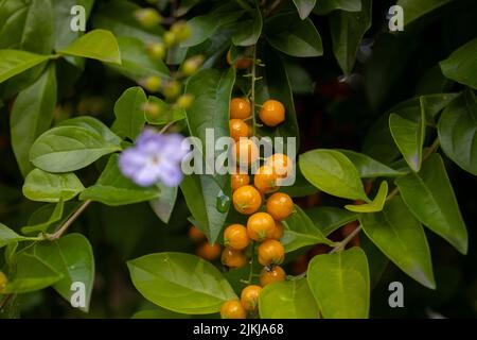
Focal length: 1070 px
Operator: How far is the spot at pixel (80, 11) from the ripe orange fruit at (260, 226)? No need to be exact. Tell me briefly.
Robot: Roughly 11 centimeters in a straight line.
Operator: Which sits closer to the camera, the ripe orange fruit at (260, 226) or the spot at pixel (378, 56), in this frame? Tell me briefly.
Robot: The ripe orange fruit at (260, 226), it seems.
Operator: Give me the range from the camera to the spot at pixel (456, 133). No need to be exact. Tell me briefly.
Robot: Maybe 33 centimeters.
Operator: distance the spot at pixel (282, 133) and the green leaf at (32, 116)
No need to be exact. Tell me briefly.
Robot: Looks like 9 centimeters.
